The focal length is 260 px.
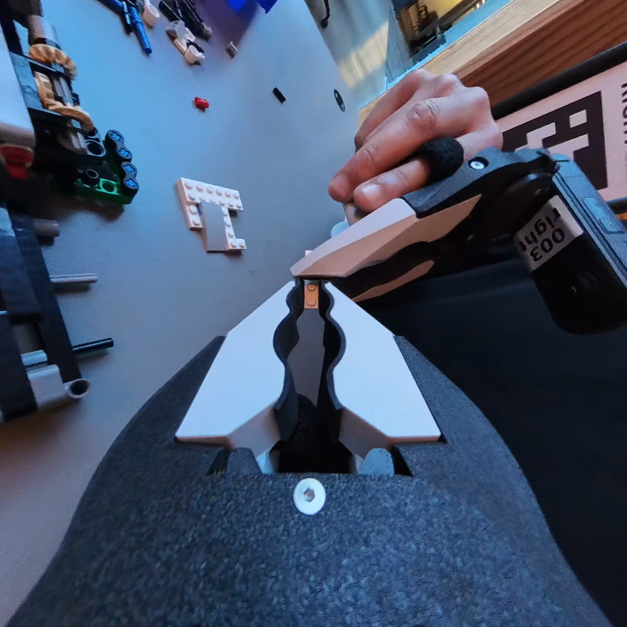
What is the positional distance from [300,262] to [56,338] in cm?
10.9

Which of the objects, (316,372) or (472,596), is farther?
(316,372)

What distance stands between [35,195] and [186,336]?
0.308 feet

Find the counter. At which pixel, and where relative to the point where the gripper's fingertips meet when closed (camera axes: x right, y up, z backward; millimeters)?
[271, 163], offset (-42, 137, -112)

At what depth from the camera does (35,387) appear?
0.09 m

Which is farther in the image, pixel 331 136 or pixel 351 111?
pixel 351 111

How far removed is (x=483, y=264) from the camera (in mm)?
314

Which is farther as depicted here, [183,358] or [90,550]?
[183,358]

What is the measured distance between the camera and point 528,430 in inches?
8.26

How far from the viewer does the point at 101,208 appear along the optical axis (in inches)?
5.51

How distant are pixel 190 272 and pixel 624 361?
0.33 meters

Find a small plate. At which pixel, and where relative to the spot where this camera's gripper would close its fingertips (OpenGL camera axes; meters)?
[311, 296], offset (-0.001, -0.005, 0.014)

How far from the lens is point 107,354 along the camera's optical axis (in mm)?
130

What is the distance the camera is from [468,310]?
0.944 feet

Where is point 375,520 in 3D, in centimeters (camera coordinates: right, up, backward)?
(1.1, -3.7, -4.7)

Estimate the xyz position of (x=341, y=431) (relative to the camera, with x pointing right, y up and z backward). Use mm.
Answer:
(8, -33, -73)

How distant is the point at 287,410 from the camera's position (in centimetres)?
7.2

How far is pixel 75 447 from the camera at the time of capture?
115 millimetres

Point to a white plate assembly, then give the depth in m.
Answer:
(212, 212), 0.185 m

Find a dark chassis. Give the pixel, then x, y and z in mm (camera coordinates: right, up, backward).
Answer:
[61, 112], at (-89, 71, -92)

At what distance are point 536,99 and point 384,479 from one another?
2.243 feet
